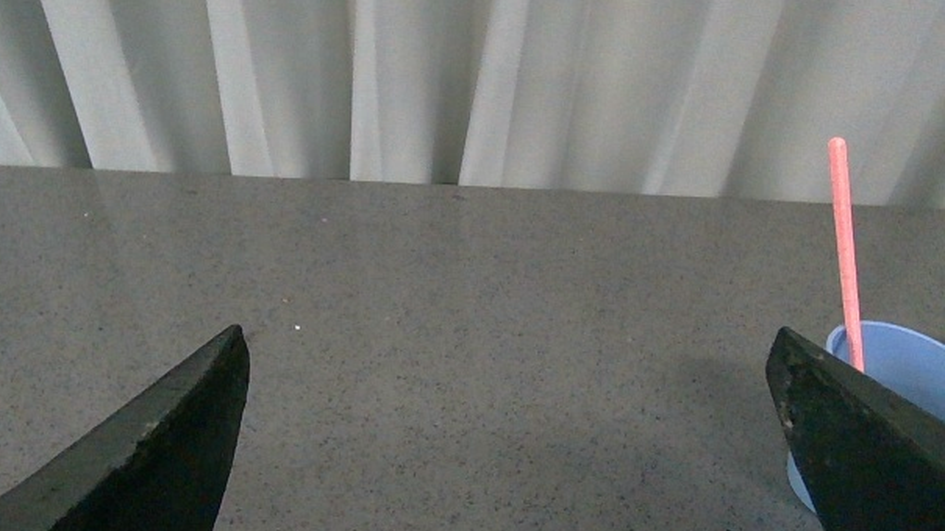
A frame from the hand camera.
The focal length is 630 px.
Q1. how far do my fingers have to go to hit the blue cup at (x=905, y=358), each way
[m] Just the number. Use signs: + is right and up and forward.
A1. [0.252, -0.174, 0.185]

